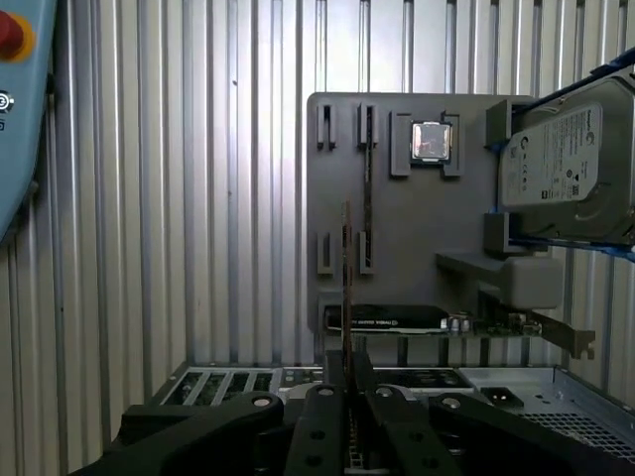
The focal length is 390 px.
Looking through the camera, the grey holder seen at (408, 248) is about 35 centimeters away.
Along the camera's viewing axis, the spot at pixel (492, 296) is 34 centimeters out.
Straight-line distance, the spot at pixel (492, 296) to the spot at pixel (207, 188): 27 centimeters.
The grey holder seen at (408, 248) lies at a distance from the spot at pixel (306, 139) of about 13 centimeters.
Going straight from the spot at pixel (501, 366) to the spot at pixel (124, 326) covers 35 centimeters.
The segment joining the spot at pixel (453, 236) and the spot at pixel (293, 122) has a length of 18 centimeters.
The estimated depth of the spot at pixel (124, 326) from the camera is 35 centimeters.
